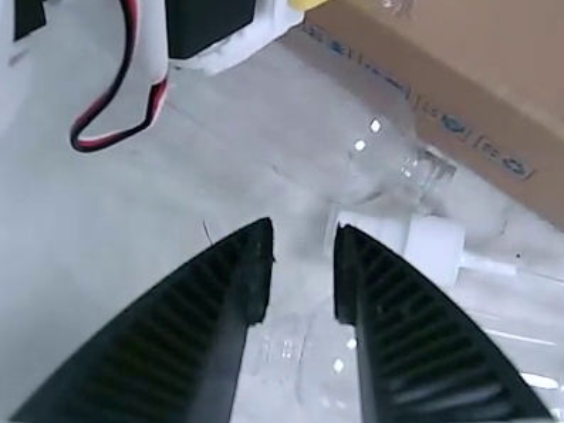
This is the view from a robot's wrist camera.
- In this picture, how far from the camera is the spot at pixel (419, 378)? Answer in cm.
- 9.2 cm.
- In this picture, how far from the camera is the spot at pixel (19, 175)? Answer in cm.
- 22.5 cm.
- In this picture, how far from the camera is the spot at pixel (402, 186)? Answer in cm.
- 22.1 cm.
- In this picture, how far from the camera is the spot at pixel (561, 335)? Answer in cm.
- 20.7 cm.
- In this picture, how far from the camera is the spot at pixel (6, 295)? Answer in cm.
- 21.5 cm.
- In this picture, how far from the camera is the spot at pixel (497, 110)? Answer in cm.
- 16.9 cm.
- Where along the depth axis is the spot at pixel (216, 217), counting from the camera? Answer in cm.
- 22.0 cm.
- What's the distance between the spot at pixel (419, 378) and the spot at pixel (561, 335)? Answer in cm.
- 13.6 cm.
